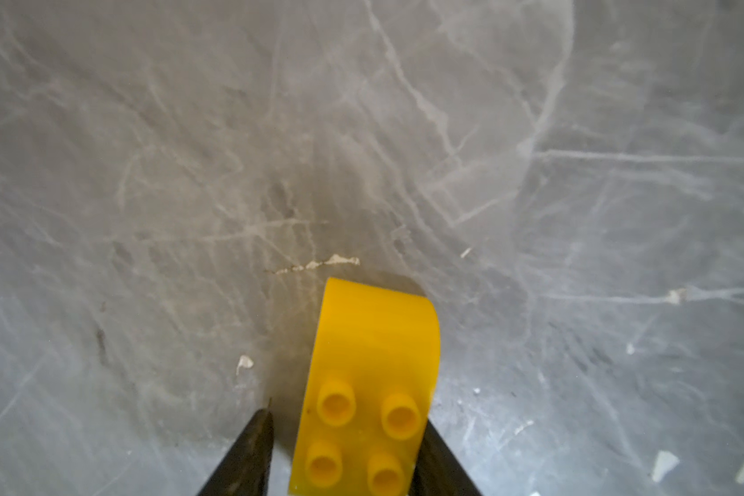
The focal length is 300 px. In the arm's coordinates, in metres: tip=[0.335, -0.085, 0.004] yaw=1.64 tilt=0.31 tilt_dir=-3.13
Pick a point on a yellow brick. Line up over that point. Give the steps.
Yellow brick: at (376, 349)
Going straight down, the gripper lands at: (333, 426)
Error right in the picture ≈ 0.010 m
Error up in the picture ≈ 0.033 m
Picture right, in the arm's axes = (cos(yaw), sin(yaw)) = (cos(1.64), sin(1.64)) = (-0.069, 0.998)
Picture up, in the arm's axes = (-sin(yaw), cos(yaw)) = (-0.998, -0.069)
Move = error right × picture right + error up × picture up = 0.010 × (-0.069, 0.998) + 0.033 × (-0.998, -0.069) = (-0.034, 0.008) m
Goal = tip + move = (0.335, -0.085) + (-0.034, 0.008) = (0.301, -0.077) m
Length of the move = √((-0.034)² + 0.008²) = 0.035 m
Lined up before the move (within 0.02 m)? 0.035 ≥ 0.02, so no
